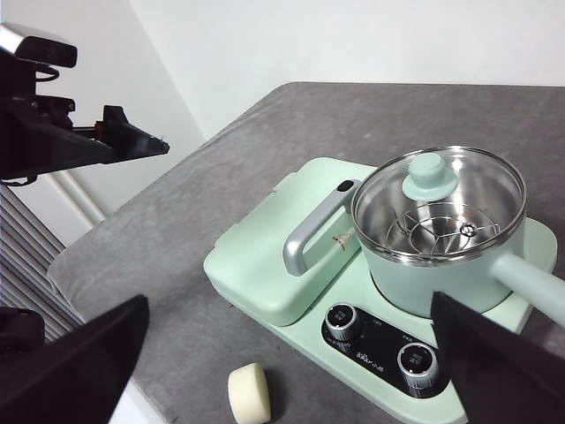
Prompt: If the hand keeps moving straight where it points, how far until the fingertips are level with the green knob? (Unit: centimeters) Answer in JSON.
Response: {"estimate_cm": 23.7}

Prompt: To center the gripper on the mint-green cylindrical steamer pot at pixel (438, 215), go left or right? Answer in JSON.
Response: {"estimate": "right"}

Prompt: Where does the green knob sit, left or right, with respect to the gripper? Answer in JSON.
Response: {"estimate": "right"}

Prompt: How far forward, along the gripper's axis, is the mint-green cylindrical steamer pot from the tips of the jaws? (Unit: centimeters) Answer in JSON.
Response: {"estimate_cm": 24.9}

